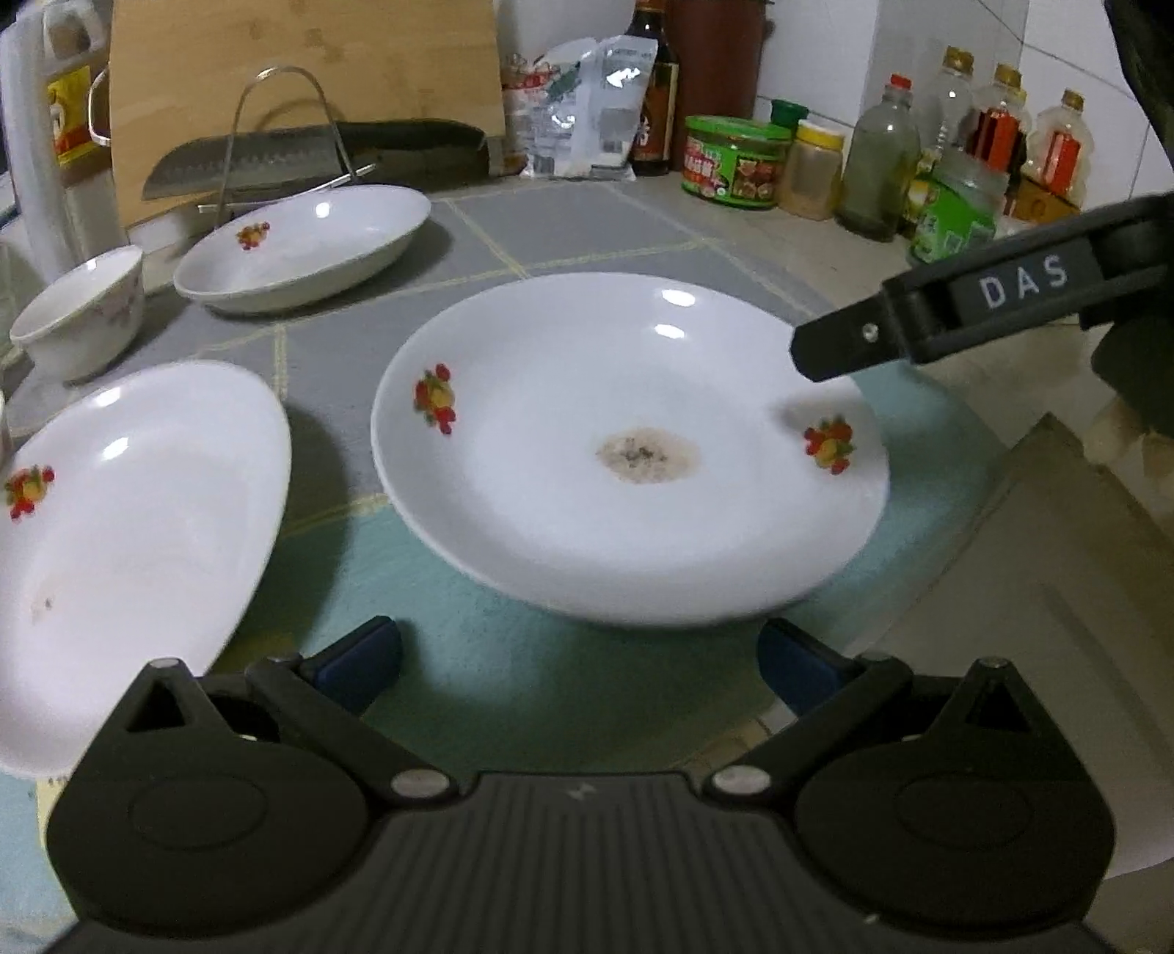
If you measured the brown stain at column 631, row 440 with a tape, what would you get along its longest side? Answer in centimeters.
Answer: 3.9 centimetres
Report the depth value at the brown stain at column 631, row 440. Answer in centimeters.
Answer: 21.0 centimetres
